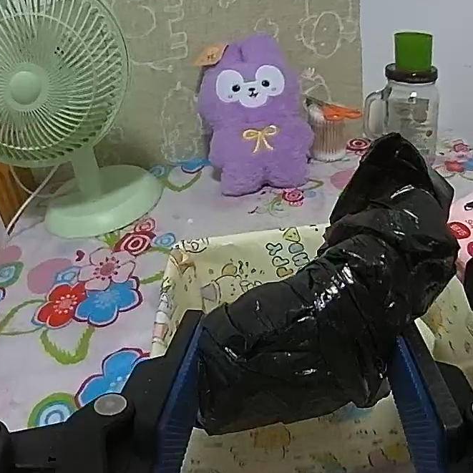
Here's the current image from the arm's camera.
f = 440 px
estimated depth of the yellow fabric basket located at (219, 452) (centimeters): 20
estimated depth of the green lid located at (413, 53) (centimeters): 53
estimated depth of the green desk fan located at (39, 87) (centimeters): 37
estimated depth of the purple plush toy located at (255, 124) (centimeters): 55
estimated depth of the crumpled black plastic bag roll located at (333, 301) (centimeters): 10
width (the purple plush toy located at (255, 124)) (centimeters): 13
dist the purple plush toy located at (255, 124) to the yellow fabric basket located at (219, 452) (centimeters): 42
